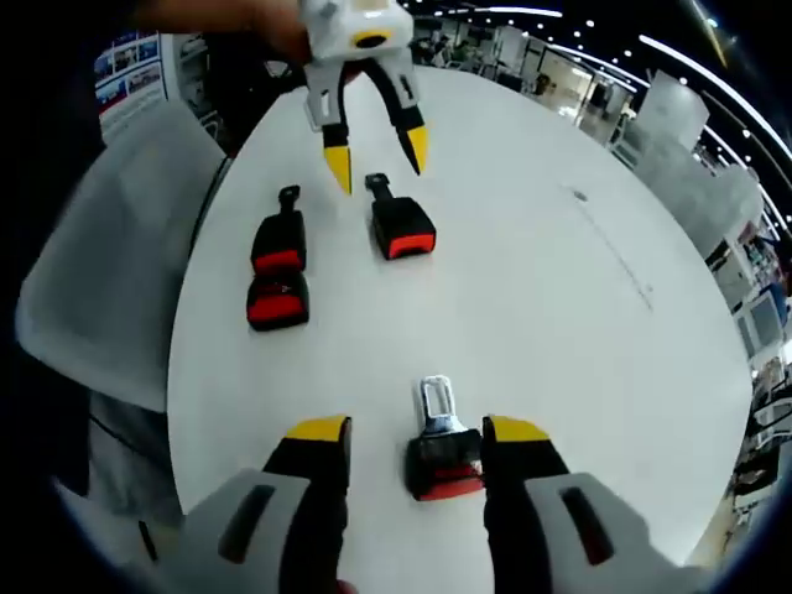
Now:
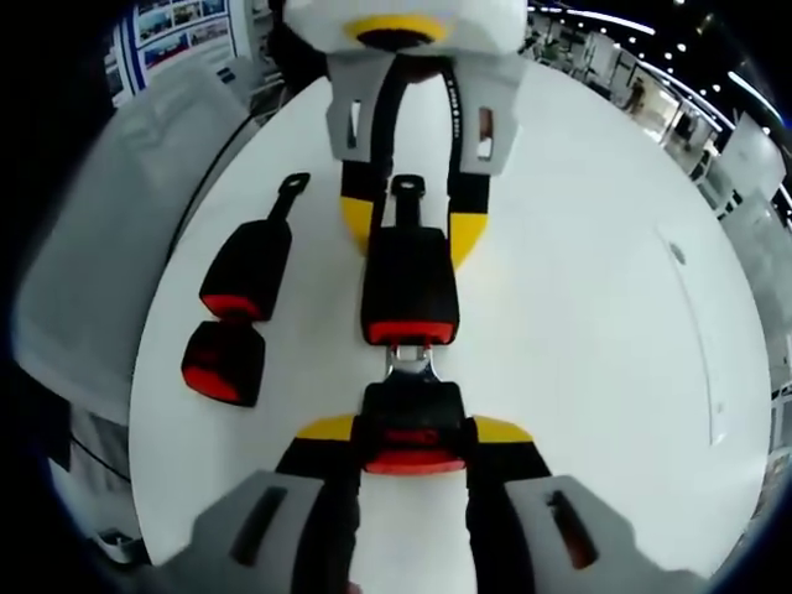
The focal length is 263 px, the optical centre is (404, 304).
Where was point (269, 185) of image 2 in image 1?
[265, 197]
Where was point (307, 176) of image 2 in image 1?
[297, 187]
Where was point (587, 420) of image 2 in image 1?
[530, 291]
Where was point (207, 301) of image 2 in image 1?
[258, 262]
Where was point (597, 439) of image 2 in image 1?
[543, 302]
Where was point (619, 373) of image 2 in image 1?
[543, 264]
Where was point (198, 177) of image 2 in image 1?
[194, 201]
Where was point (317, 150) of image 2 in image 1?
[294, 170]
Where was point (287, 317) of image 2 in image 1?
[315, 268]
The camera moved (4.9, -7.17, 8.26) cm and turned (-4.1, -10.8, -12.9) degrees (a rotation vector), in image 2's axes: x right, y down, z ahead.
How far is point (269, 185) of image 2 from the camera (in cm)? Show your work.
Match in image 1: (265, 197)
Lens distortion: too large to triangulate
Depth by eye ≈ 22.3 cm
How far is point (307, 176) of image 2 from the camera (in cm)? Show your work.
Match in image 1: (297, 187)
Lens distortion: too large to triangulate
Depth by eye ≈ 21.5 cm
